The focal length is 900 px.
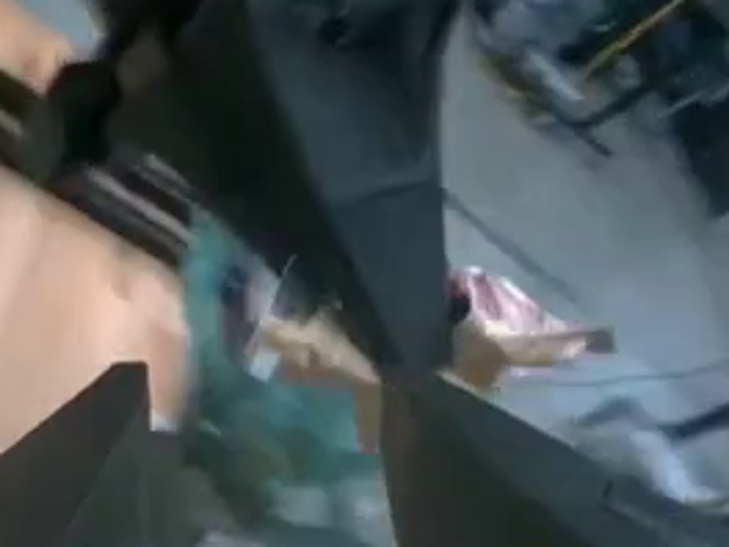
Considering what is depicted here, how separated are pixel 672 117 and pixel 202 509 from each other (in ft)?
16.048

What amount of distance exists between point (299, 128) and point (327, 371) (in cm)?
4.8

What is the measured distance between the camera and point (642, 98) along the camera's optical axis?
4.980m

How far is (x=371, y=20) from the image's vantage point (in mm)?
168

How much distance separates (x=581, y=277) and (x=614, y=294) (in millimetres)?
288

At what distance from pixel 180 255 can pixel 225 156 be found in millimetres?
549

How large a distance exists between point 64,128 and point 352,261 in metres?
0.102

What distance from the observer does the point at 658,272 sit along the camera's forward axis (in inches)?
192.39

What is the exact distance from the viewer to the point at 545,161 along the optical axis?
14.806 feet

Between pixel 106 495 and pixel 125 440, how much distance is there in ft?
0.033

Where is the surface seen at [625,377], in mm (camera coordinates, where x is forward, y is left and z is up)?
(3717, -978, -397)

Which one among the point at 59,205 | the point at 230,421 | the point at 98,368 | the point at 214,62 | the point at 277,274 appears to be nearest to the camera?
the point at 214,62

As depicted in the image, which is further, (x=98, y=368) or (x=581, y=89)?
(x=581, y=89)

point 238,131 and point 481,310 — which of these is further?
point 481,310

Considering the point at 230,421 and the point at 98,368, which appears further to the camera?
the point at 98,368

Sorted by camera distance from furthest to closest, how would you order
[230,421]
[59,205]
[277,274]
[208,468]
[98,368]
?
[59,205]
[98,368]
[230,421]
[208,468]
[277,274]

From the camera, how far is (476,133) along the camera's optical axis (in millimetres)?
4045

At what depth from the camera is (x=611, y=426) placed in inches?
131.58

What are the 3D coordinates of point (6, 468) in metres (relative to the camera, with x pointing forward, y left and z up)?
(0.071, 0.030, -0.016)

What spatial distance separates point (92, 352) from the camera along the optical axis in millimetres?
596

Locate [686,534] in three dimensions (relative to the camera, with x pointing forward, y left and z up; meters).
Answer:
(0.071, -0.023, -0.019)

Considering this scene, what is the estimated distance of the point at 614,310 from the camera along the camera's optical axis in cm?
412.9

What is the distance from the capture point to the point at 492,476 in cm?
8.1
